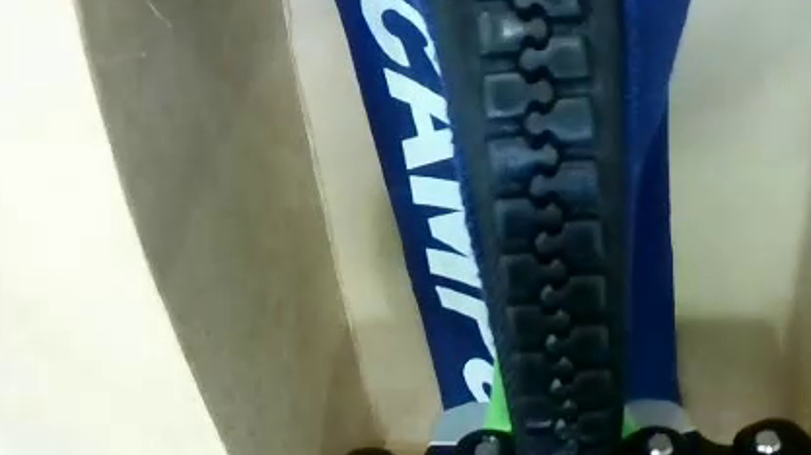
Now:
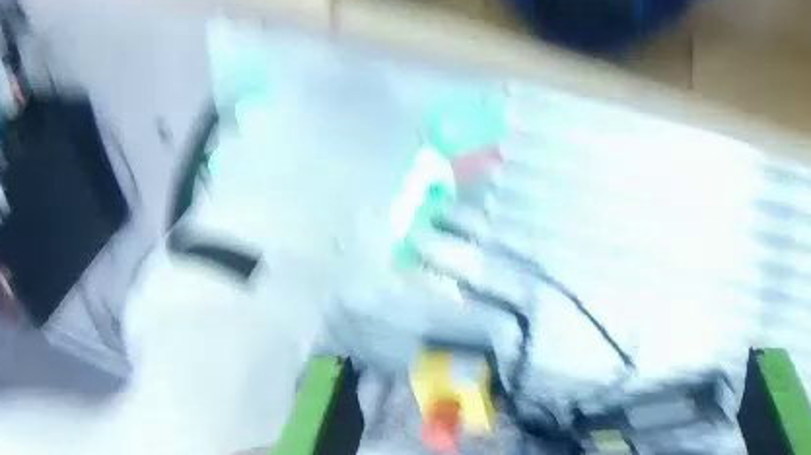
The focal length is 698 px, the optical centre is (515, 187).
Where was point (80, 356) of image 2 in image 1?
out of view
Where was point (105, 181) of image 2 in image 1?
out of view
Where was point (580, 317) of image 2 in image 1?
out of view
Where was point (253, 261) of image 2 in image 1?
out of view
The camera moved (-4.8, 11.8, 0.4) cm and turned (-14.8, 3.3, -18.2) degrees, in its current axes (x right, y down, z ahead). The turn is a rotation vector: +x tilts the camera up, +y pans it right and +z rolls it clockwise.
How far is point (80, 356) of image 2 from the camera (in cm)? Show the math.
In image 1: out of view, so can't triangulate
Depth by eye ≈ 253.3 cm
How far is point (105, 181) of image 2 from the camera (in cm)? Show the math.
In image 1: out of view, so can't triangulate
Depth by eye ≈ 187.7 cm
